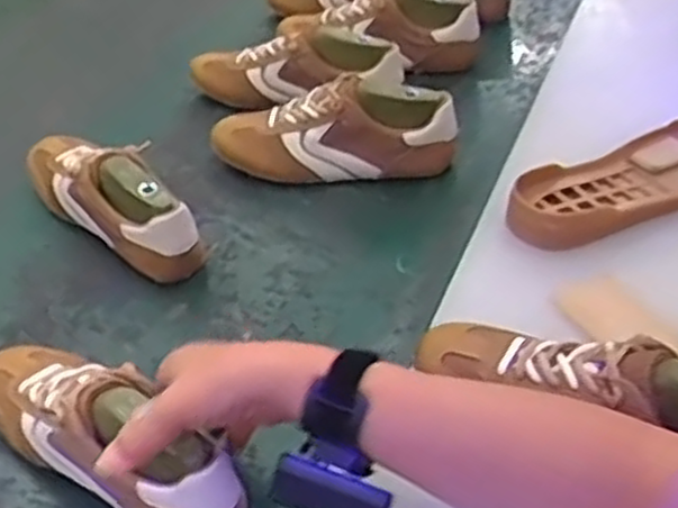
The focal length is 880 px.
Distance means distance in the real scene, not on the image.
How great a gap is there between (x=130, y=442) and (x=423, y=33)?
0.72 metres

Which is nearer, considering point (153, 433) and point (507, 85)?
point (153, 433)

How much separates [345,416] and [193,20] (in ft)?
3.01

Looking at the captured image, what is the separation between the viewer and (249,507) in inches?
23.63

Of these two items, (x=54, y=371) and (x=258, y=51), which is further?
(x=258, y=51)

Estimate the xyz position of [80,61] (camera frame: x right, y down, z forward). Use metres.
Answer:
(-0.342, -0.255, 1.165)

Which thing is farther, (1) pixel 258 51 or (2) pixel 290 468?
(1) pixel 258 51

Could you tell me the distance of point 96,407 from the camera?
577 mm

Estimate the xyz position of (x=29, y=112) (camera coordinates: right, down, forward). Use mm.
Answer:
(-368, -168, 1049)

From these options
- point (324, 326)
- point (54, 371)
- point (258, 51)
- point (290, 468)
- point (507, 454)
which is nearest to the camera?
point (507, 454)

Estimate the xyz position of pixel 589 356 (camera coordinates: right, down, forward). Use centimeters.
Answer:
(15.2, 6.2, 53.0)

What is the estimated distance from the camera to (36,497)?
2.067 ft

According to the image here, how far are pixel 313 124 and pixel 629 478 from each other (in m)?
0.53

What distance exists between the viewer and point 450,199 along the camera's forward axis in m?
0.87

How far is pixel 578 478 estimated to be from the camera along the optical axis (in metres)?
0.45

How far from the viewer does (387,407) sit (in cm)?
48.3

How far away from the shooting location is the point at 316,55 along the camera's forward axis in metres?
0.97

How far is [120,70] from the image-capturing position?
1169 millimetres

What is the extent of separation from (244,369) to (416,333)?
24.9 centimetres

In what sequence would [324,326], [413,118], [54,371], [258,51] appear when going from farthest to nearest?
[258,51] > [413,118] > [324,326] > [54,371]

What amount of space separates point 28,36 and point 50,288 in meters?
0.49

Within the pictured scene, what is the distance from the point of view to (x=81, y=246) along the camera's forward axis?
2.791 feet

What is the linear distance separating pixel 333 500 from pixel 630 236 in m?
0.37
